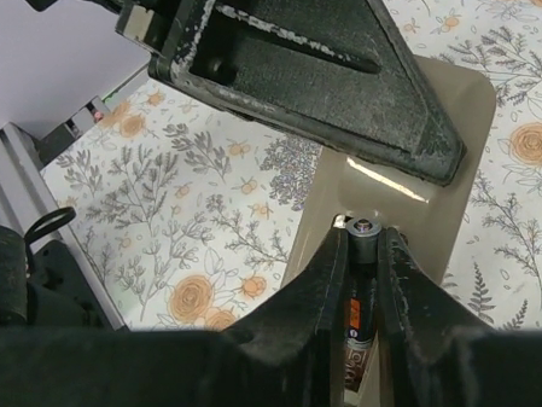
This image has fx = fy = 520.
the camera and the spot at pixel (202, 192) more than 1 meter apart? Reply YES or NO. NO
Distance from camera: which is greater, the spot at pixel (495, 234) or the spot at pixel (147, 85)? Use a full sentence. Depth comparison of the spot at pixel (495, 234) and the spot at pixel (147, 85): the farther is the spot at pixel (147, 85).
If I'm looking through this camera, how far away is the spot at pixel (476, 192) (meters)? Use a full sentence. The depth of the spot at pixel (476, 192) is 0.380 meters.
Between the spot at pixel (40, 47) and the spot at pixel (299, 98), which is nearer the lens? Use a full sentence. Comparing the spot at pixel (299, 98) and the spot at pixel (40, 47), the smaller distance from the camera belongs to the spot at pixel (299, 98).
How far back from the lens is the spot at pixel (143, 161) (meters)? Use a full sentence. The spot at pixel (143, 161) is at a depth of 0.548 meters.
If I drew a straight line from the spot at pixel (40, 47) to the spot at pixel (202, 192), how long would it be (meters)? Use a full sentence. Between the spot at pixel (40, 47) and the spot at pixel (202, 192), the distance is 0.291 meters.
